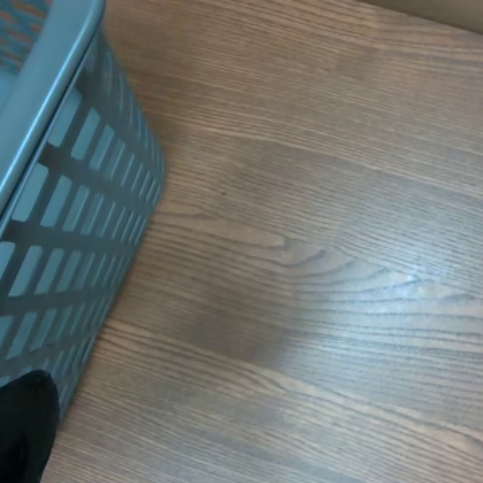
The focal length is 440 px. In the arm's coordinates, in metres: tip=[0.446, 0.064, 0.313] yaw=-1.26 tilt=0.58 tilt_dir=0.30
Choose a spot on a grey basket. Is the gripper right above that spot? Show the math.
Grey basket: pixel (7, 165)
Going straight down, the gripper lands at: (277, 319)
Gap right in the picture ≈ -0.094 m
Gap up in the picture ≈ 0.066 m
Picture right, in the arm's axes = (cos(yaw), sin(yaw)) = (cos(-1.26), sin(-1.26)) = (0.306, -0.952)
Picture up, in the arm's axes = (-sin(yaw), cos(yaw)) = (0.952, 0.306)
Move = gap right · picture right + gap up · picture up = -0.094 · (0.306, -0.952) + 0.066 · (0.952, 0.306) = (0.034, 0.110) m
Target = tip + move = (0.446, 0.064) + (0.034, 0.110) = (0.480, 0.174) m
Length of the move = √(0.034² + 0.110²) = 0.115 m
Lined up (within 0.02 m)? 0.115 ≥ 0.02, so no
